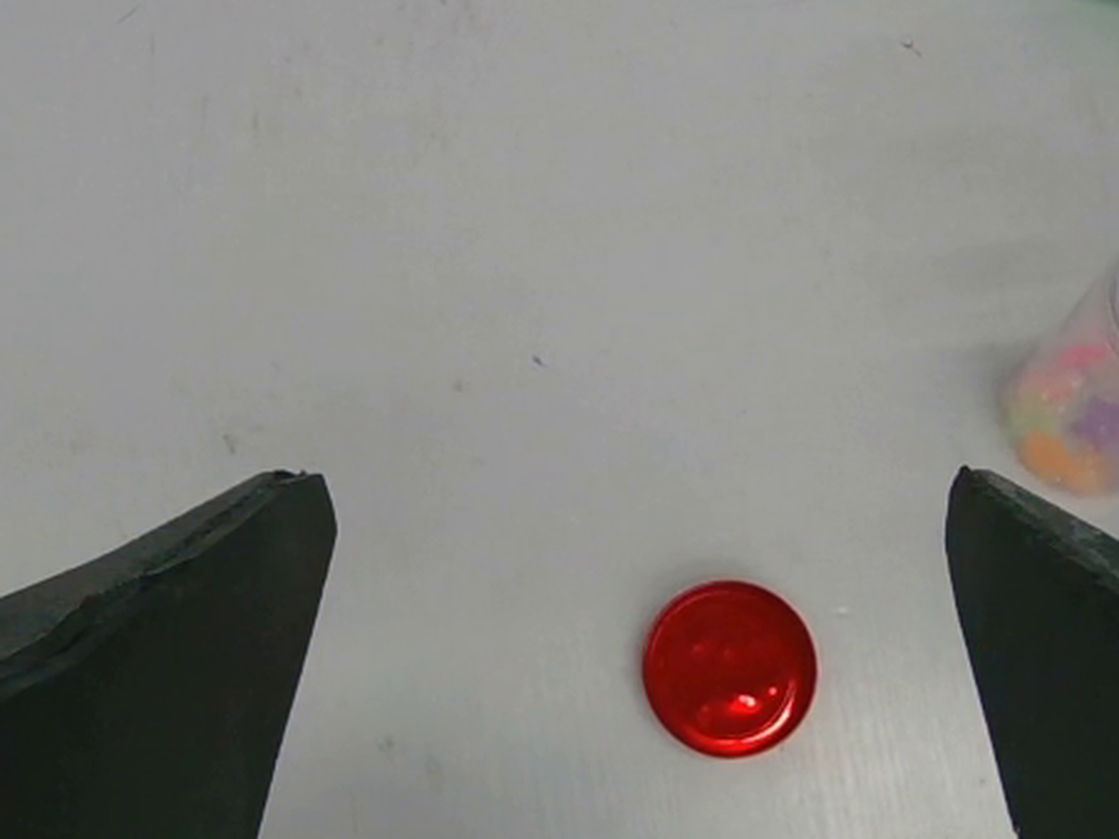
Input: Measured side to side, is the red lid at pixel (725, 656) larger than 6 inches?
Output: No.
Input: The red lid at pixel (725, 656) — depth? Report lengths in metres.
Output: Approximately 0.399 metres.
